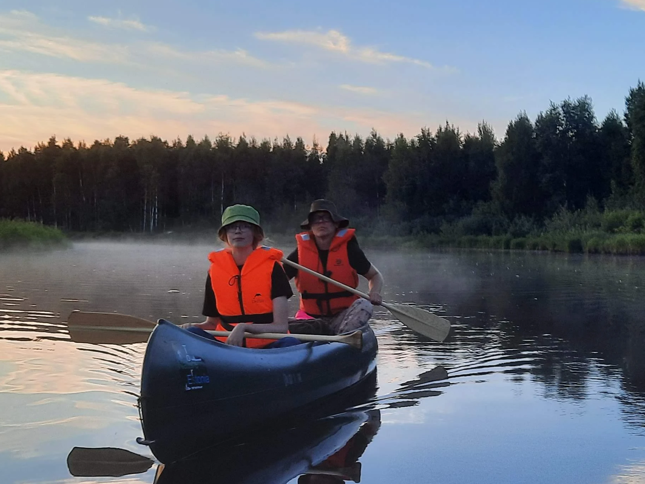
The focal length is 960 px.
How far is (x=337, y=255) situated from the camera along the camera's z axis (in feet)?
29.3

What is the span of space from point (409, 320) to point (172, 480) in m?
4.38

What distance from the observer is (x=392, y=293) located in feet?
61.4

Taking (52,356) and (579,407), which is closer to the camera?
(579,407)

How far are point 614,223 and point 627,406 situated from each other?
39.9m

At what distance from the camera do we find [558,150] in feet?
200

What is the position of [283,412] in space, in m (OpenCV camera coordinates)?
(-0.28, 1.21, 6.85)

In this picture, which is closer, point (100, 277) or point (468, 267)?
point (100, 277)

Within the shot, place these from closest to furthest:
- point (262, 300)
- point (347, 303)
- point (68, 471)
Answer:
1. point (68, 471)
2. point (262, 300)
3. point (347, 303)

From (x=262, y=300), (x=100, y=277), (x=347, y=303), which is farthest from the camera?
(x=100, y=277)

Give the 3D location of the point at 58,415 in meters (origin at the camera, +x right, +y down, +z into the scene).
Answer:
(-1.92, 1.27, 7.03)

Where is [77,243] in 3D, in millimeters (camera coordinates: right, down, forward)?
(-17757, 93, 70298)

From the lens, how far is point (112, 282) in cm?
2209

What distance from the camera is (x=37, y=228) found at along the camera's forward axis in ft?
157

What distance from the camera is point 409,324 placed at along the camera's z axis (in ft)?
31.2

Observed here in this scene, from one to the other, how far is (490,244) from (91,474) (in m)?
48.1

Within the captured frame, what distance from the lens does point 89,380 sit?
8497 millimetres

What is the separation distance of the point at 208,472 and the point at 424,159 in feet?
210

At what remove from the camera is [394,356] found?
1038 cm

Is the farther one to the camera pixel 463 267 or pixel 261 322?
pixel 463 267

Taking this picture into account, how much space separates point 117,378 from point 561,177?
55110 mm

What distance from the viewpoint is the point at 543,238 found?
47028mm

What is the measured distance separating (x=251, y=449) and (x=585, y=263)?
29.0 m
